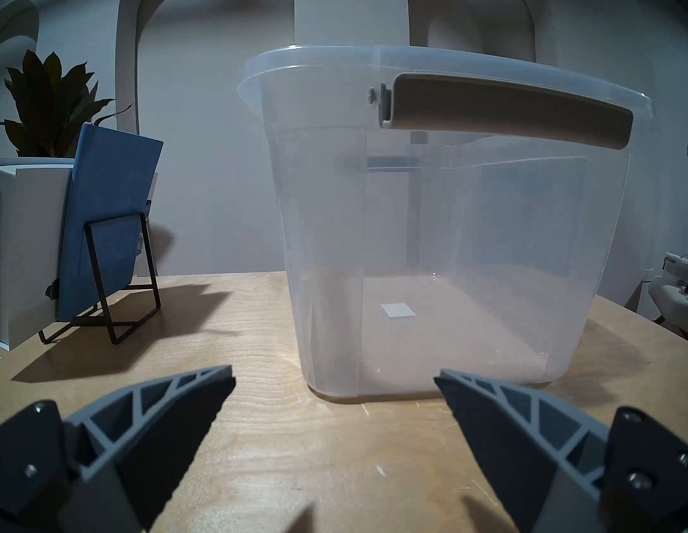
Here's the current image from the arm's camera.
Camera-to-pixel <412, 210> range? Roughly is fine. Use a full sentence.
Relative to the camera, pixel <412, 210> sits at a depth of 18 centimetres.
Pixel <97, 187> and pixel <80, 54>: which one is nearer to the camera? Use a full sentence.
Measured from the camera, the closer of pixel <97, 187> and pixel <80, 54> is pixel <97, 187>.
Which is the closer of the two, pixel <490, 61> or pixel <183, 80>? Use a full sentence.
Of the two, pixel <490, 61> and pixel <183, 80>, the one nearest the camera is pixel <490, 61>.
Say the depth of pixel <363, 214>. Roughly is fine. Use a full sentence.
The estimated depth of pixel <363, 214> from the camera is 18 centimetres.
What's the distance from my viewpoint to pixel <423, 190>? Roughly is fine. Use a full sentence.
From the look of it, pixel <423, 190> is 17 centimetres from the camera.
